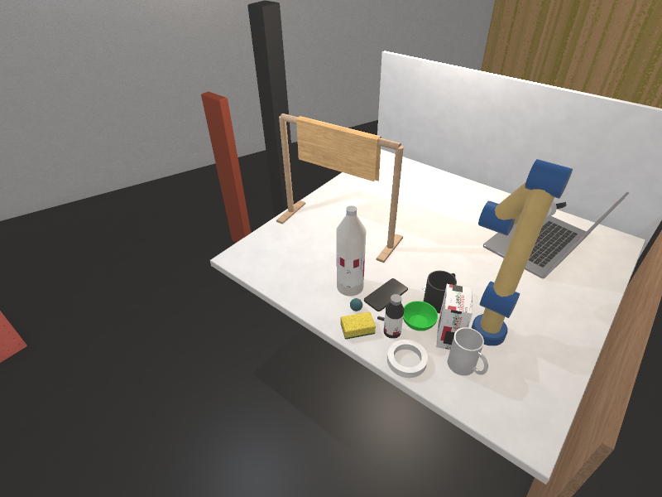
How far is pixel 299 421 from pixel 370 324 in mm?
706

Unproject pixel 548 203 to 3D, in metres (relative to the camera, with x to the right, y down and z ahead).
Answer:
(0.514, -0.107, 1.017)

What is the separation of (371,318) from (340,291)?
16.8cm

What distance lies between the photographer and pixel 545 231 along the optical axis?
159.4cm

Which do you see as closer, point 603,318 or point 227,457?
point 603,318

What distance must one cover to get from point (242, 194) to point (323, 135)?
1.005 metres

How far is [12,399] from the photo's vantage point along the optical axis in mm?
1807

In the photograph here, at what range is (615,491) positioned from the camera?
59.01 inches

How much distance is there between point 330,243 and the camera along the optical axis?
1.584m

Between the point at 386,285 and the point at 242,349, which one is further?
the point at 242,349

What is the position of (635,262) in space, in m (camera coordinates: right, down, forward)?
(1.048, 0.047, 1.479)

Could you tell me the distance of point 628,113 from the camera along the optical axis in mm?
1401

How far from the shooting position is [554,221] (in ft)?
5.385

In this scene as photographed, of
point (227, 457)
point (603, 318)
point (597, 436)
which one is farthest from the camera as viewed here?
point (227, 457)

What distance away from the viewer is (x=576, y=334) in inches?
49.21

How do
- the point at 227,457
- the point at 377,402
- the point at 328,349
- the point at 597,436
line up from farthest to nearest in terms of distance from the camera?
the point at 328,349 → the point at 377,402 → the point at 227,457 → the point at 597,436

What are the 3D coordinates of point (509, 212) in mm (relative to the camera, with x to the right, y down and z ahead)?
(461, -93, 1110)

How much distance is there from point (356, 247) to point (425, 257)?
1.231 feet

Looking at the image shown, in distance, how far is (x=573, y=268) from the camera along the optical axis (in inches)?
57.44

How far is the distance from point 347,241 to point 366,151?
31.1 cm

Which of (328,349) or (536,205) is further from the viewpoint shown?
(328,349)

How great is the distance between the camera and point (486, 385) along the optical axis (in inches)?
44.41

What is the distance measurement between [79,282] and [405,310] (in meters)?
1.910
